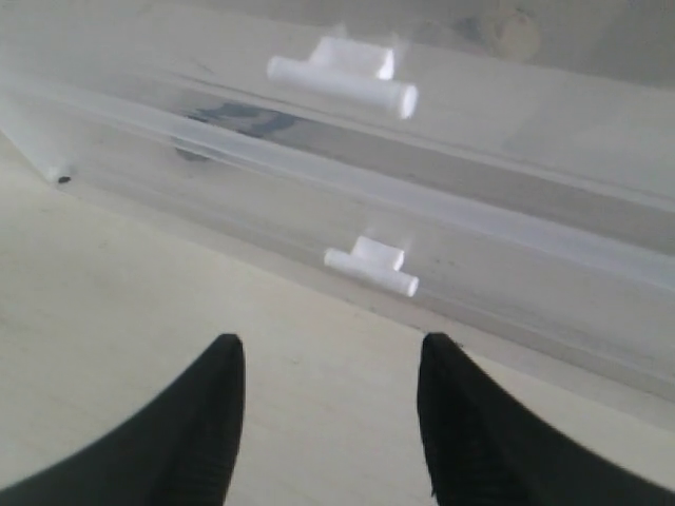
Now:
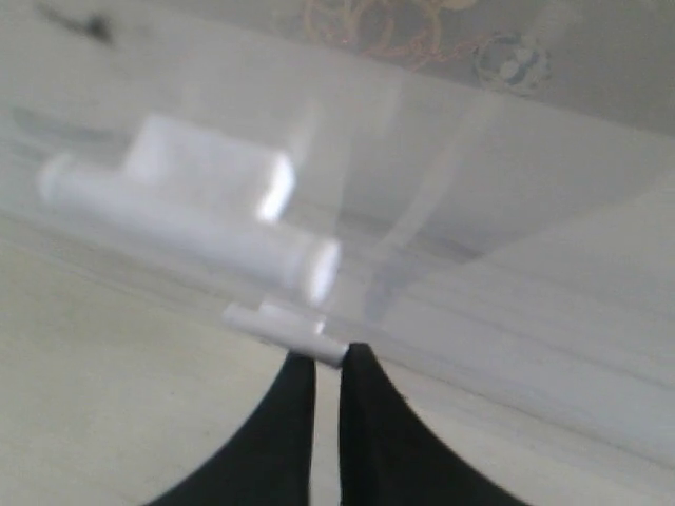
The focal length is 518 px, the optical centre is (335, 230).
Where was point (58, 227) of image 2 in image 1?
[193, 219]
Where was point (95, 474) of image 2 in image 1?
hidden
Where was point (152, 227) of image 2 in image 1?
[323, 83]
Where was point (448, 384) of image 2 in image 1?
[496, 339]
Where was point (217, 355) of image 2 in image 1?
[308, 312]
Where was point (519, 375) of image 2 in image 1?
[557, 334]
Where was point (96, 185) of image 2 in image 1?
[296, 66]
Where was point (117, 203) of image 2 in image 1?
[306, 74]
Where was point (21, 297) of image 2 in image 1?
[162, 267]
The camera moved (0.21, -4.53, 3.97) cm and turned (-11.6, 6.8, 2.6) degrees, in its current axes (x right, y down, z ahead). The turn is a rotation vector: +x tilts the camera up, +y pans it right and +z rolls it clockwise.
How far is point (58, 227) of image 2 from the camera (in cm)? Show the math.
Match in image 1: (193, 219)
Lens distortion: small
With the camera's turn undone = (193, 219) rotated by (11.6, -6.8, -2.6) degrees = (117, 118)
Disparity in y = 118 - 227 = -109 px
Pixels from centre = 118 - 230 = -112 px
Depth = (focal length × move down - pixels from centre × move ahead) / disparity = (518 × (-4.53) - (-112) × 3.97) / (-109) = (-2346.54 - (-444.64)) / (-109) = -1901.9 / (-109) = 17.4 cm
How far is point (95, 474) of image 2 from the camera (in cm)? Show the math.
Match in image 1: hidden, so can't triangulate
Depth by eye ≈ 14.6 cm
